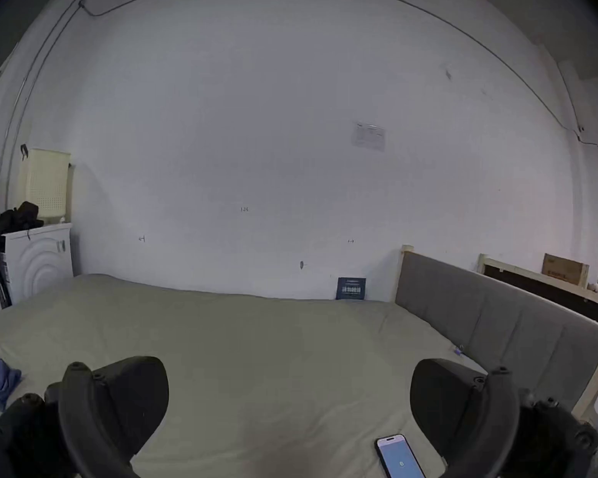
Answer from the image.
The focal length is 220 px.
1. how far away is pixel (384, 114) from the camera in this shot
Reply in plain English.
The photo places pixel (384, 114) at a depth of 117.4 centimetres.
2. So how far is pixel (214, 322) from pixel (322, 114)? Reply in plain English.
Measured point to point, pixel (214, 322) and pixel (322, 114) are 121.1 centimetres apart.
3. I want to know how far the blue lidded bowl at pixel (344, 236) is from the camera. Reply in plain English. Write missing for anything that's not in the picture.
missing
4. Locate the bed and estimate the distance from the camera (cm). Write missing for anything that's not in the picture.
(263, 340), 70.0 centimetres
